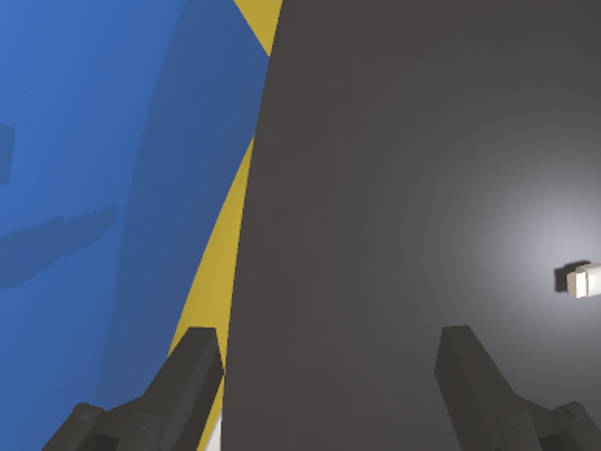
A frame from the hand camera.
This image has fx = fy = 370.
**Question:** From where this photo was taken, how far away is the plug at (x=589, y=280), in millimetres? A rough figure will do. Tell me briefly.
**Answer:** I'd say 180 millimetres.

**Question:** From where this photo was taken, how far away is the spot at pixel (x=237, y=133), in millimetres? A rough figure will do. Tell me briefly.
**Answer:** I'd say 871 millimetres.

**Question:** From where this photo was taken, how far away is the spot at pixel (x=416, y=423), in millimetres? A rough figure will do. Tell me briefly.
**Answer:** I'd say 217 millimetres.

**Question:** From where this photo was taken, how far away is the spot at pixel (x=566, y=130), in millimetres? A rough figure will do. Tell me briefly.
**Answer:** I'd say 194 millimetres.

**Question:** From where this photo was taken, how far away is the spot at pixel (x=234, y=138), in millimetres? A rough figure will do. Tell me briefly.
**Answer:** I'd say 866 millimetres.

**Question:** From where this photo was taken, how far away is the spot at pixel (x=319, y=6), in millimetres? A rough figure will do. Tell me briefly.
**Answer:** I'd say 218 millimetres.

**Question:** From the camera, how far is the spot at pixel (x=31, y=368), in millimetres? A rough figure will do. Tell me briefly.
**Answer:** It's 434 millimetres away.

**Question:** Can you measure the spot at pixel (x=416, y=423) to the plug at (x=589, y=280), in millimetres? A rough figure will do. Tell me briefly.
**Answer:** It's about 152 millimetres.

